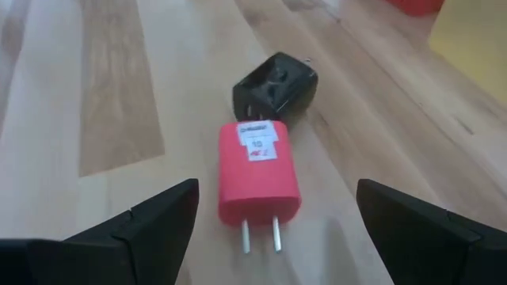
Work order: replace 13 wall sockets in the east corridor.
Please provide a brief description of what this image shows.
A red-pink plug-like object with two metal prongs and a small black object rest on a light wooden surface, between two dark gripper fingers.
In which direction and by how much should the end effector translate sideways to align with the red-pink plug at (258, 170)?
left by 0.4 inches
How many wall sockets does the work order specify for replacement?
13 wall sockets
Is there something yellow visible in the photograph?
Yes, near the upper right.
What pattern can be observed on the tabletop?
Wood grain in light and darker strips
